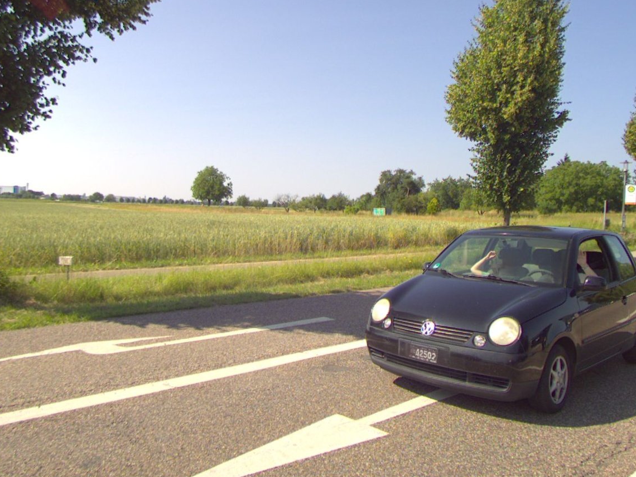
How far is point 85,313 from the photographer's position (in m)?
7.91

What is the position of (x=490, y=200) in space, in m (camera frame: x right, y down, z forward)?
(6.56, -1.44, 22.09)

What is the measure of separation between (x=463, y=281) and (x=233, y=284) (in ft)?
26.3

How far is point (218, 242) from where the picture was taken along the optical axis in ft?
61.6

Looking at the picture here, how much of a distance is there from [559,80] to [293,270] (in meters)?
12.6

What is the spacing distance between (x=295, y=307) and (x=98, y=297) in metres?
3.79

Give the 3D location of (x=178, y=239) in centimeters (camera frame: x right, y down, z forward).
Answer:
(-463, 2, 1800)

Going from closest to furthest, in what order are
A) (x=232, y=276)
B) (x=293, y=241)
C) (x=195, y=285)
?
(x=195, y=285) < (x=232, y=276) < (x=293, y=241)

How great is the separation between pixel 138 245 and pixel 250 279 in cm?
564

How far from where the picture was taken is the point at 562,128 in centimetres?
2135

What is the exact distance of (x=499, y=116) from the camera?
67.6ft

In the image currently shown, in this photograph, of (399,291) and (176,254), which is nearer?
(399,291)

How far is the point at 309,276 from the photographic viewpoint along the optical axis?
47.3 ft

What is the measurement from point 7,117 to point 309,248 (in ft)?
48.1

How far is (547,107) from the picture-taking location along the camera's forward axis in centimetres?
2031

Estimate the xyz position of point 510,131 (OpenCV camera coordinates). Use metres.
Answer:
(6.96, -3.76, 20.91)

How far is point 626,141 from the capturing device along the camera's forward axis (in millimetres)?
37796

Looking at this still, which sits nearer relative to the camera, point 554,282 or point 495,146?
point 554,282

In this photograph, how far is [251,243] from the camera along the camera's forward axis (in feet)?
65.2

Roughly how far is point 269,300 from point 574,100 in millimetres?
15207

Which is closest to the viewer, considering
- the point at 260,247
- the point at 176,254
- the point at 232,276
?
the point at 232,276

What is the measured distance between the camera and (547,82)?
798 inches

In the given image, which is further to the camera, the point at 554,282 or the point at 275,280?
the point at 275,280
